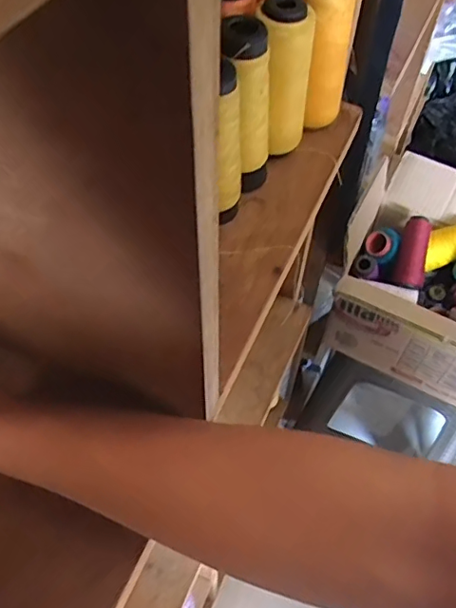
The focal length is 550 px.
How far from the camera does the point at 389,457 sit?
0.240 meters

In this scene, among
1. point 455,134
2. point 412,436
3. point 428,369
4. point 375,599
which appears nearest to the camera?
point 375,599

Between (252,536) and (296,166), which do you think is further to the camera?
(296,166)

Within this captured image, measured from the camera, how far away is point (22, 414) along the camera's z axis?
0.876ft

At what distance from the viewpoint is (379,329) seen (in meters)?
0.836

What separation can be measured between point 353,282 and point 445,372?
21.4 centimetres

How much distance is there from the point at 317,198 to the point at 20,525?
0.993 feet

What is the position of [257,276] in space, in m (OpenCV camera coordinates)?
(0.021, -0.019, 0.384)

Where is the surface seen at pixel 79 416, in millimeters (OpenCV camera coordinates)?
(-71, 54, 263)

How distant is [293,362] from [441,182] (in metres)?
0.412

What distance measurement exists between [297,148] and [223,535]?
1.066ft

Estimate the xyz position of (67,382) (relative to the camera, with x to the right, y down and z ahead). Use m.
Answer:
(-0.091, 0.045, 0.318)

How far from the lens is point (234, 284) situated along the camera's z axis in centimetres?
37.4

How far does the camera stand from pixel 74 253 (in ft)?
0.742

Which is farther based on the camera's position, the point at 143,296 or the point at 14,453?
the point at 14,453

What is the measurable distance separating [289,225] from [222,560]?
24.6cm

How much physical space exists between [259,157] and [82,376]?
209 millimetres

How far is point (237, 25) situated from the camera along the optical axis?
349 mm

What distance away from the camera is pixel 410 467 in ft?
0.760

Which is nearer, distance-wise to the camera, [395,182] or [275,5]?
[275,5]

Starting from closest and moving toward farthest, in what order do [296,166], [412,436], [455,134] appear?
[296,166] < [412,436] < [455,134]

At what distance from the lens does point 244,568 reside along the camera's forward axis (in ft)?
0.781

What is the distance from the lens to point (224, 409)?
0.638 meters
